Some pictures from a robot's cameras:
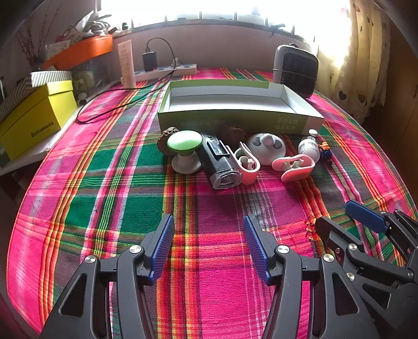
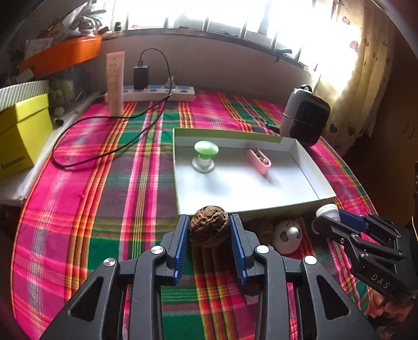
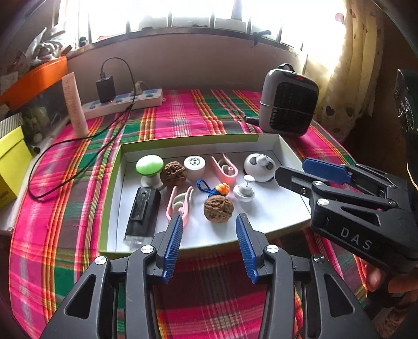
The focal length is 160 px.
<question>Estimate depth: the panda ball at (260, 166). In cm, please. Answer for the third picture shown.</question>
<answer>About 20.6cm.</answer>
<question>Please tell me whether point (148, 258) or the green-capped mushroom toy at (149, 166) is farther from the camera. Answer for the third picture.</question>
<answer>The farther one is the green-capped mushroom toy at (149, 166).</answer>
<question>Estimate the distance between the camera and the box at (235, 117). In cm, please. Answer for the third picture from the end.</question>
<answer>I'd estimate 18.2cm.</answer>
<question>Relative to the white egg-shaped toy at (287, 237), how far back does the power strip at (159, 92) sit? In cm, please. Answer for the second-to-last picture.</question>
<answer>I'd say 20.6cm.</answer>
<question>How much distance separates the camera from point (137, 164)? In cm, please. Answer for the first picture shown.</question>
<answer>Somewhere near 16.8cm.</answer>
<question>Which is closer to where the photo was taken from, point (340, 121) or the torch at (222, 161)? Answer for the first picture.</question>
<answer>The torch at (222, 161) is the nearer one.</answer>
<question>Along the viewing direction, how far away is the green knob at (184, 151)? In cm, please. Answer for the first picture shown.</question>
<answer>The green knob at (184, 151) sits about 13.8cm away.</answer>
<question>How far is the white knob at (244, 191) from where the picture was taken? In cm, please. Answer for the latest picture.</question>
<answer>17.7cm or so.</answer>
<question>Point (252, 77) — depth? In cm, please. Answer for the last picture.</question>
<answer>50.7cm.</answer>
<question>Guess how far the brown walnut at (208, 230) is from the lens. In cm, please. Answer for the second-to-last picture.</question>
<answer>Maybe 10.4cm.</answer>
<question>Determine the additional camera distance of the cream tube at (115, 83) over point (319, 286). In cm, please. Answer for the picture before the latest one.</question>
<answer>Approximately 19.5cm.</answer>
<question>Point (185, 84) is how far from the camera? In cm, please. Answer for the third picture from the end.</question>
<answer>It's roughly 27.0cm from the lens.</answer>
